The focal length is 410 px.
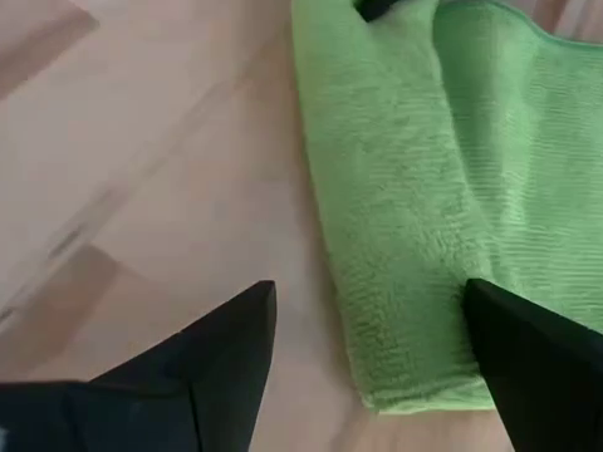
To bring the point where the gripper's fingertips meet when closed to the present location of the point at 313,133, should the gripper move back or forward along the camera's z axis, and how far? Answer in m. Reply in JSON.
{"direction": "forward", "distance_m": 0.022}

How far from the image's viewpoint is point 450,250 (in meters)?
0.113

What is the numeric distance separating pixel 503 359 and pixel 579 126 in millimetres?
124

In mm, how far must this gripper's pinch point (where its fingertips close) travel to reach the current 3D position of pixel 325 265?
19

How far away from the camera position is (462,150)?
0.138 meters

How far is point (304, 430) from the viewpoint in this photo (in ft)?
0.345

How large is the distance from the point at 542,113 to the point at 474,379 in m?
0.114

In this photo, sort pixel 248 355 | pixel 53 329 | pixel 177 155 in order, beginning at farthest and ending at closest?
pixel 177 155
pixel 53 329
pixel 248 355

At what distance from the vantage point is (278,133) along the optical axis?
0.133 m

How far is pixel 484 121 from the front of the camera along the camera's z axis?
142mm

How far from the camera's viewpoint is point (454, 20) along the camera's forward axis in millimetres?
156

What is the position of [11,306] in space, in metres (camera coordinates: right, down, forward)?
(-0.070, 0.020, 0.103)

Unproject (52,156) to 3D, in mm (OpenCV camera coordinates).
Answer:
(-68, -19, 117)

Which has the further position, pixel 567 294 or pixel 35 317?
pixel 567 294

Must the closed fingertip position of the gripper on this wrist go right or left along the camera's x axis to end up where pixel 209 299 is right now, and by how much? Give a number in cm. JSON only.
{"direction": "left", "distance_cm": 4.4}

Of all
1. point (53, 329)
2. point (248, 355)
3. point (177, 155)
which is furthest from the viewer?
point (177, 155)

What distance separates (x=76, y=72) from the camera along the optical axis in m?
0.127

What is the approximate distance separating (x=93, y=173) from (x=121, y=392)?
0.089 meters

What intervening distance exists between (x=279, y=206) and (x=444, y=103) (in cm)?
6.5

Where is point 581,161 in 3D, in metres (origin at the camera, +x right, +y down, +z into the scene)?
(0.110, -0.025, 0.151)

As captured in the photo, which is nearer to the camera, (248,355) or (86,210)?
(248,355)

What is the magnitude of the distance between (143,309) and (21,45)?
0.289 ft

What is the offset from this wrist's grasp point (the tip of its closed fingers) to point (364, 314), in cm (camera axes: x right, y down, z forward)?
(-0.2, 0.5, 0.2)

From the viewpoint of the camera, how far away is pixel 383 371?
10.5 cm

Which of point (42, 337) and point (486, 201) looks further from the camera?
point (486, 201)

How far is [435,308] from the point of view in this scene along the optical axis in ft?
0.353

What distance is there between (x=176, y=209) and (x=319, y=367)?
6.0 centimetres
